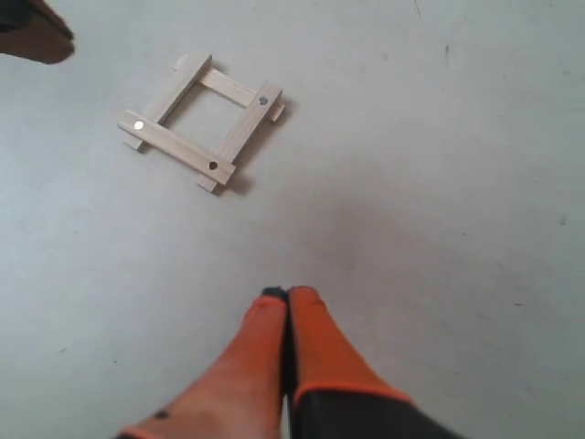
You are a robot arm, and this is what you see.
* **camera range to the surface at (x=155, y=206):** 37.3 centimetres.
* **measured depth of the surface at (x=148, y=88):** 41.7 centimetres.
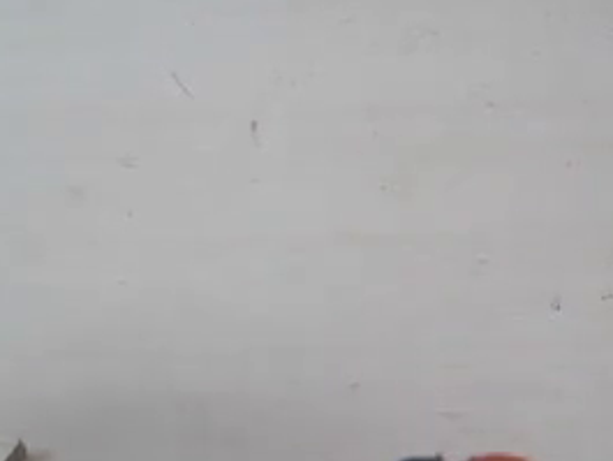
* **camera range to the surface at (x=417, y=5):** 61.9 centimetres.
* **measured depth of the surface at (x=607, y=418):** 35.5 centimetres.
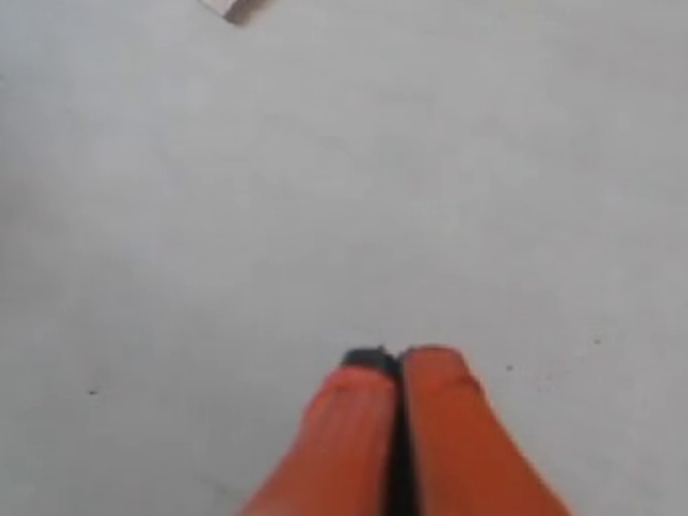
* **camera range to the surface at (x=51, y=279):** 35.6 centimetres.
* **measured depth of the surface at (x=597, y=321):** 32.8 centimetres.
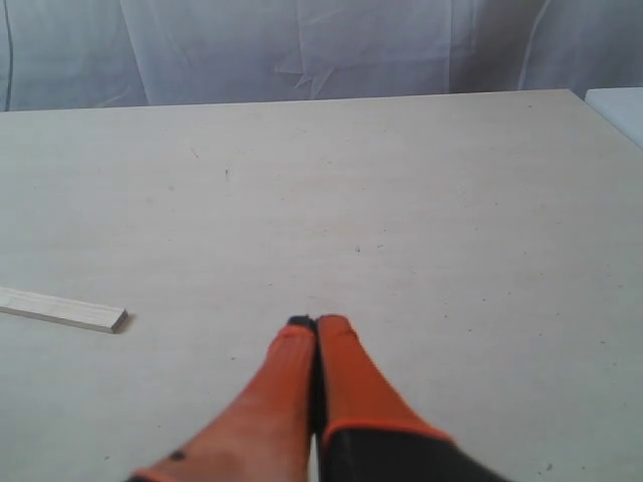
* **camera range to the surface at (x=30, y=325):** 35.7 centimetres.
* **measured depth of the surface at (x=343, y=450):** 6.6 centimetres.
